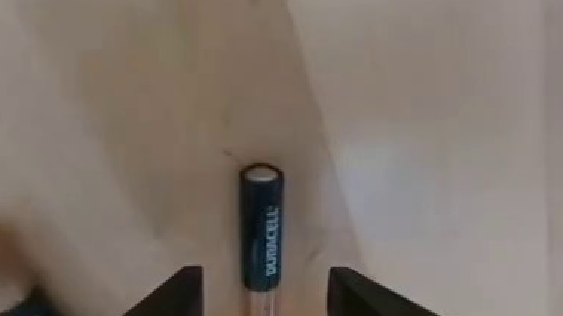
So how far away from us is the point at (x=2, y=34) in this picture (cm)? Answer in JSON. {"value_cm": 9.0}
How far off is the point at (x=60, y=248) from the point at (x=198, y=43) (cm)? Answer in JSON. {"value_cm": 6.2}
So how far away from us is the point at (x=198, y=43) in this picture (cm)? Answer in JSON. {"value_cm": 9.6}
